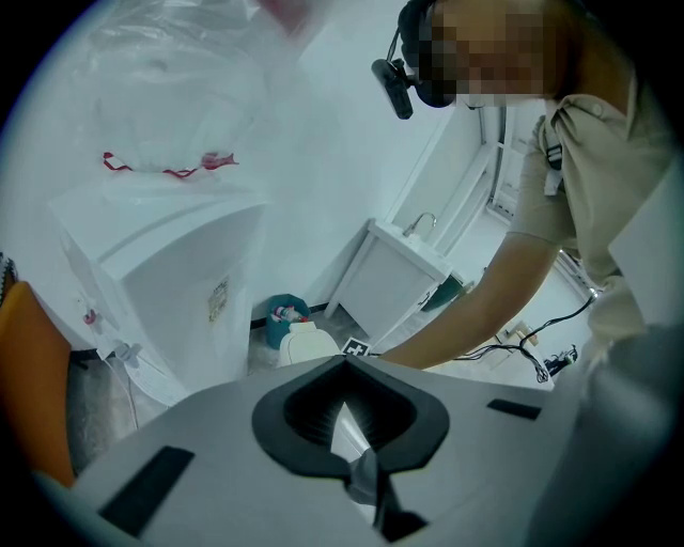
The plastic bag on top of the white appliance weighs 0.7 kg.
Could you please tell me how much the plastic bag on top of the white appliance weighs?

The plastic bag weighs 0.7 kg.

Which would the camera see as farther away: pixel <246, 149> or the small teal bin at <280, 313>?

The small teal bin at <280, 313> is the more distant one.

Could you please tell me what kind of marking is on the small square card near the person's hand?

A black-and-white square pattern

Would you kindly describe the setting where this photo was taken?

It is an indoor room with white walls and a sink along one side.

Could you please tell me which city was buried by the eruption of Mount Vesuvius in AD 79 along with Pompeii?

Herculaneum was buried along with Pompeii.

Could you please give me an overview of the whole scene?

A person in a beige short-sleeved shirt, wearing a device on their head, reaches down beside a grey gripper in a white-walled room. A white cabinet-like appliance with a clear plastic bag on top stands to the left, near something orange. In the background there are a sink, a teal bin and some dark cables.

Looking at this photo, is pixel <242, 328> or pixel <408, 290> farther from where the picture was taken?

Pixel <408, 290> is further away.

